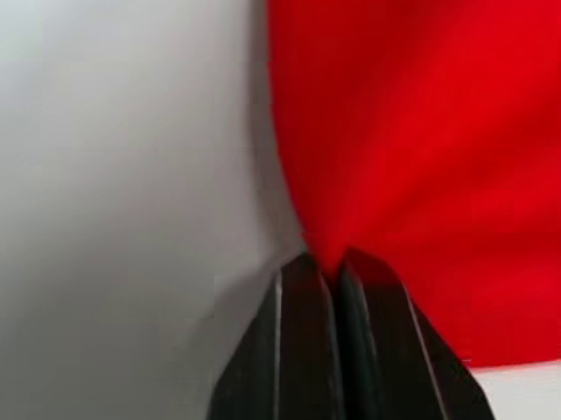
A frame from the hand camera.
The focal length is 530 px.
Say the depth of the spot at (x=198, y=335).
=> 9.4 centimetres.
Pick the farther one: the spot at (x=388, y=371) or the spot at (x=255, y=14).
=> The spot at (x=255, y=14).
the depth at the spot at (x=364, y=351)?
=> 6.6 centimetres.
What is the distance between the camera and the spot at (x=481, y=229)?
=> 9.8 centimetres.
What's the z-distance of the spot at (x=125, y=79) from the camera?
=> 9.8 centimetres.
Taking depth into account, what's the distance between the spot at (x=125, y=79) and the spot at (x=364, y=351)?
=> 6.6 centimetres.
